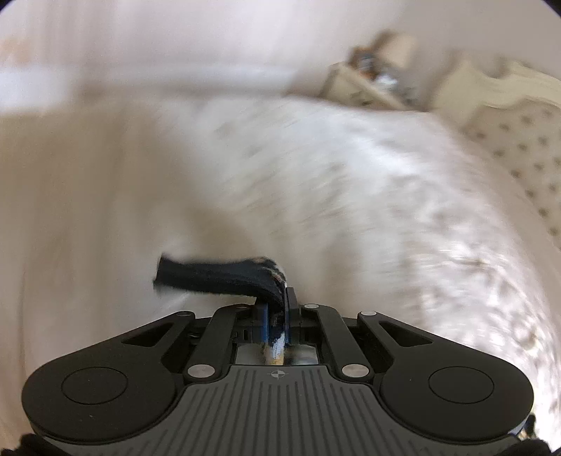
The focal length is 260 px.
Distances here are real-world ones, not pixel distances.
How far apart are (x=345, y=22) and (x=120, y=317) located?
1.495 m

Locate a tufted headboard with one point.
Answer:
[518, 140]

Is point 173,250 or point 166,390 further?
point 173,250

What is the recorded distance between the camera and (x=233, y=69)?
0.938 meters

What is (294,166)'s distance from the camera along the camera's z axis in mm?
302

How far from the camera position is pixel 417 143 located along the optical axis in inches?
22.35

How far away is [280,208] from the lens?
0.855ft

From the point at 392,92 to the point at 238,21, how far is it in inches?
37.48

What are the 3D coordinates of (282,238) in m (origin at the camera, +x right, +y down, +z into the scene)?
(0.001, 0.008, 0.243)

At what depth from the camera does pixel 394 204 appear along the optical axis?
36.0 centimetres

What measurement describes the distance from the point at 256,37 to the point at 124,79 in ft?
1.815

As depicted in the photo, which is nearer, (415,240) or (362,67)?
(415,240)

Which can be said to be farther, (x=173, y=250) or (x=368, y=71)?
(x=368, y=71)

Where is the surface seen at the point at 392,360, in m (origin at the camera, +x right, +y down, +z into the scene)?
(0.031, 0.037, 0.062)

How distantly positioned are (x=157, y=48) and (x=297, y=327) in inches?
38.36

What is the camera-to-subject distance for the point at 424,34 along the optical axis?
1.128m

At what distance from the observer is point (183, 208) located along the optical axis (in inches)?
8.38

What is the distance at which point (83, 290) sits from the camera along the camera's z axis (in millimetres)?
158
